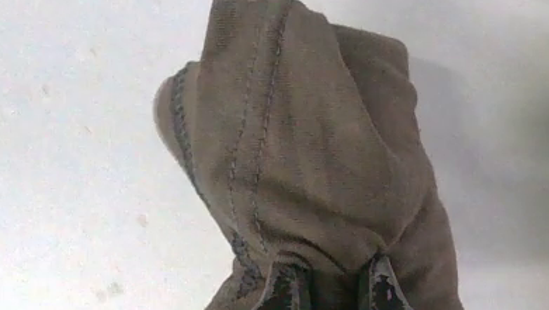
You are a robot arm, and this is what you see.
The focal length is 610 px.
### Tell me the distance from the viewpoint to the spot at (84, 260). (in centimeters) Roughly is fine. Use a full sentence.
Along the camera's viewing axis, the spot at (84, 260) is 20 cm out.

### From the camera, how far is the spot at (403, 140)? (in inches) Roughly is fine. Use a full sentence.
The camera sees the spot at (403, 140) at a depth of 5 in.

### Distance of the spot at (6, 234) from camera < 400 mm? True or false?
true

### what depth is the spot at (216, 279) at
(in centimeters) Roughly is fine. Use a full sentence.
Relative to the camera, the spot at (216, 279) sits at a depth of 22 cm.

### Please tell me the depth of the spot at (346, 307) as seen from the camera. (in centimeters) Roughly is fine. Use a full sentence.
The camera sees the spot at (346, 307) at a depth of 11 cm.

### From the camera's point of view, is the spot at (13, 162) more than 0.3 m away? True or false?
false

